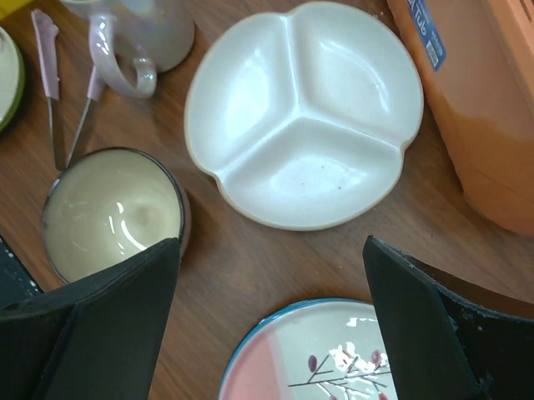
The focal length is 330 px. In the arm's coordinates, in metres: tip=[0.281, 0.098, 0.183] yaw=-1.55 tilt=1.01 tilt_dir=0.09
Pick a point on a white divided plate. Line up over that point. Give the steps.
White divided plate: at (304, 104)
Spot straight below the gripper: (292, 247)
Gap right in the picture ≈ 0.015 m
Gap up in the picture ≈ 0.128 m
Picture right, in the arm's axes = (cos(yaw), sin(yaw)) = (cos(-1.55), sin(-1.55)) = (0.021, -1.000)
Picture up, in the arm's axes = (-sin(yaw), cos(yaw)) = (1.000, 0.021)
Move = gap right × picture right + gap up × picture up = 0.015 × (0.021, -1.000) + 0.128 × (1.000, 0.021) = (0.128, -0.012) m
New position = tip + move = (0.281, 0.098) + (0.128, -0.012) = (0.409, 0.086) m
Length of the move = √(0.128² + (-0.012)²) = 0.129 m
Lined up before moving (within 0.02 m)? 0.129 ≥ 0.02, so no
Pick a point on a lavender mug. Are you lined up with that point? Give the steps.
Lavender mug: at (151, 32)
Spot straight below the gripper: (292, 247)
Gap right in the picture ≈ -0.121 m
Gap up in the picture ≈ 0.191 m
Picture right, in the arm's axes = (cos(yaw), sin(yaw)) = (cos(-1.55), sin(-1.55)) = (0.021, -1.000)
Picture up, in the arm's axes = (-sin(yaw), cos(yaw)) = (1.000, 0.021)
Move = gap right × picture right + gap up × picture up = -0.121 × (0.021, -1.000) + 0.191 × (1.000, 0.021) = (0.188, 0.125) m
New position = tip + move = (0.281, 0.098) + (0.188, 0.125) = (0.469, 0.223) m
Length of the move = √(0.188² + 0.125²) = 0.226 m
Lined up (within 0.02 m)? 0.226 ≥ 0.02, so no
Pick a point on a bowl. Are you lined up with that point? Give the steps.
Bowl: at (118, 202)
Spot straight below the gripper: (292, 247)
Gap right in the picture ≈ -0.175 m
Gap up in the picture ≈ 0.046 m
Picture right, in the arm's axes = (cos(yaw), sin(yaw)) = (cos(-1.55), sin(-1.55)) = (0.021, -1.000)
Picture up, in the arm's axes = (-sin(yaw), cos(yaw)) = (1.000, 0.021)
Move = gap right × picture right + gap up × picture up = -0.175 × (0.021, -1.000) + 0.046 × (1.000, 0.021) = (0.042, 0.176) m
New position = tip + move = (0.281, 0.098) + (0.042, 0.176) = (0.323, 0.274) m
Length of the move = √(0.042² + 0.176²) = 0.181 m
Lined up (within 0.02 m)? 0.181 ≥ 0.02, so no
